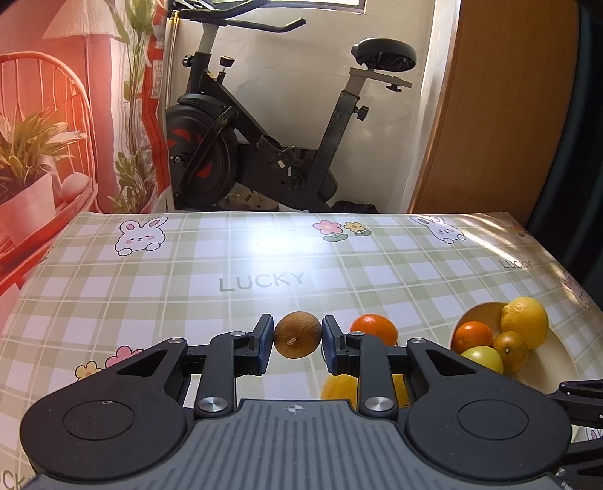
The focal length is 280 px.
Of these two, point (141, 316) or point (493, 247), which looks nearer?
point (141, 316)

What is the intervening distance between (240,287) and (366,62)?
2.556ft

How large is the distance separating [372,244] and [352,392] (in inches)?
9.34

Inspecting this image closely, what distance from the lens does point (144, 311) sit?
0.784ft

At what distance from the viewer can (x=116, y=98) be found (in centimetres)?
52.3

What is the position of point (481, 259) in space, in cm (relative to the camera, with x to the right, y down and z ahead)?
(28.1, 0.7, 36.3)

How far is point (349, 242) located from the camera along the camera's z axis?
1.189 feet

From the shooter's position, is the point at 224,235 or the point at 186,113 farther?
the point at 186,113

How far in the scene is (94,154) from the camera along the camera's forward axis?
1.537 ft

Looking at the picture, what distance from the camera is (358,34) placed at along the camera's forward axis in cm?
85.7

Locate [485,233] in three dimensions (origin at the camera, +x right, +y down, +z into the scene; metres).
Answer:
(0.347, -0.040, 0.431)

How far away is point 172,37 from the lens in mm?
961

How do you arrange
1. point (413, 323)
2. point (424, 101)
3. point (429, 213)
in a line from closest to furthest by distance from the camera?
point (413, 323) < point (429, 213) < point (424, 101)

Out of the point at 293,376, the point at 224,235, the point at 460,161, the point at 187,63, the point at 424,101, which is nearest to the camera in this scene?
the point at 293,376

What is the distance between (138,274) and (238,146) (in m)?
0.860

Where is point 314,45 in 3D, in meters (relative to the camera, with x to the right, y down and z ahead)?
(0.077, -0.870, 0.932)

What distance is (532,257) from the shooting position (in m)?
0.387

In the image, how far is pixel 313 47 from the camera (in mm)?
941

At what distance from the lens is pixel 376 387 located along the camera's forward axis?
0.067m

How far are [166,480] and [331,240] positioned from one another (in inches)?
13.39

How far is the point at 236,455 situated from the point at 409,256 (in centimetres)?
34.8

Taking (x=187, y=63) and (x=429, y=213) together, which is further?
(x=187, y=63)

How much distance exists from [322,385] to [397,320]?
106mm
